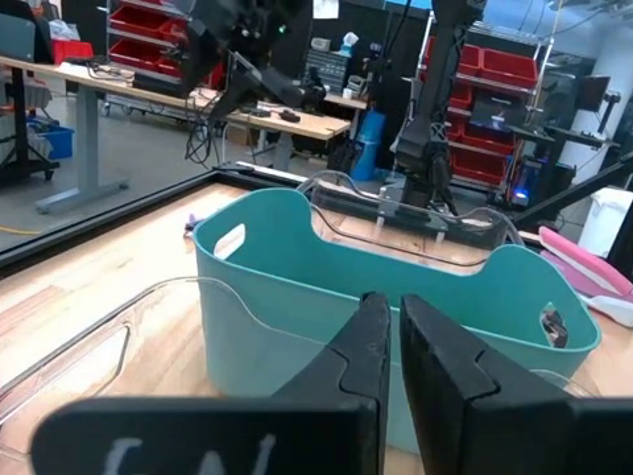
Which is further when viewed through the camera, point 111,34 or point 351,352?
point 111,34

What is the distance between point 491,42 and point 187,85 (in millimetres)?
4218

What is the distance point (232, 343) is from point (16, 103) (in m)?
3.02

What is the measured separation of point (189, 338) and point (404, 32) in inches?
172.12

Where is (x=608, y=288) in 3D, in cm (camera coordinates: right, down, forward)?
(40.1, 7.0, 54.6)

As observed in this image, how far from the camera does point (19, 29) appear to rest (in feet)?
7.17

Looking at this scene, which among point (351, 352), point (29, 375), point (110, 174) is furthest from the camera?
point (110, 174)

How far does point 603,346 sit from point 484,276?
0.24 meters

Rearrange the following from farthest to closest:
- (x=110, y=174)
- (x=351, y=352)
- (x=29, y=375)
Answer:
(x=110, y=174) > (x=29, y=375) > (x=351, y=352)

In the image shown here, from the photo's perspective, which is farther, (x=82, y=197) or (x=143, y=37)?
(x=143, y=37)

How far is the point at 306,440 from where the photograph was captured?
1.38 inches

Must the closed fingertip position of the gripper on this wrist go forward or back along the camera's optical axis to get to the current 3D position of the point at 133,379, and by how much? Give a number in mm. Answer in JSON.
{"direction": "forward", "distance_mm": 228}

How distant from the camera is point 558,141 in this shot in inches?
129.36

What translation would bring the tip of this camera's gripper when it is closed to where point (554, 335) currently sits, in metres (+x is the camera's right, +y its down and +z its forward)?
(0.155, 0.053, 0.191)

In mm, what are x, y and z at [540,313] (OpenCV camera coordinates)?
(179, 61, 324)

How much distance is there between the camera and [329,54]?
4466mm

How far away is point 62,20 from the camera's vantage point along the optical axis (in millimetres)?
2423

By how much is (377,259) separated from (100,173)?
318.2 centimetres

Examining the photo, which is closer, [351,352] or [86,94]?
[351,352]

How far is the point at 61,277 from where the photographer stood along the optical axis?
44.1 centimetres

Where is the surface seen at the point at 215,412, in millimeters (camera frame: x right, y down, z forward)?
(-8, 14, 35)

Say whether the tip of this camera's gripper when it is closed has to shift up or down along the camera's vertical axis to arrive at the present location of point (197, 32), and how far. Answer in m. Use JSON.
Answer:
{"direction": "up", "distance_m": 0.251}

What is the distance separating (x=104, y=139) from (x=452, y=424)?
435.8 cm

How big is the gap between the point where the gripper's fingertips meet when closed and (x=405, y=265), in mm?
293

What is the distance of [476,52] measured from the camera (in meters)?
3.84

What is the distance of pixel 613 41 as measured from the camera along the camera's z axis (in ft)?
12.07

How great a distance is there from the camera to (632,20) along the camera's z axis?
11.864 feet
